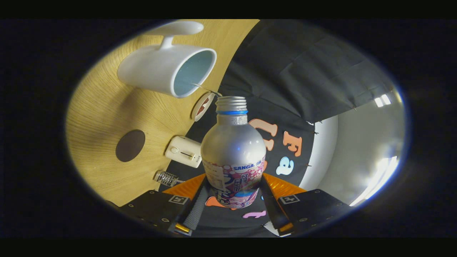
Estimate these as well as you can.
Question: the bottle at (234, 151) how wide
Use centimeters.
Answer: About 6.0 cm, judging by the image.

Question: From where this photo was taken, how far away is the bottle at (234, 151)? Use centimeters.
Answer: Roughly 9.3 cm from the viewpoint.

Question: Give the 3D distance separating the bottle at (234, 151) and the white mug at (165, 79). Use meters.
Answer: It comes to 0.092 m.

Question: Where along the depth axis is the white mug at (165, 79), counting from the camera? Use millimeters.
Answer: About 78 mm.

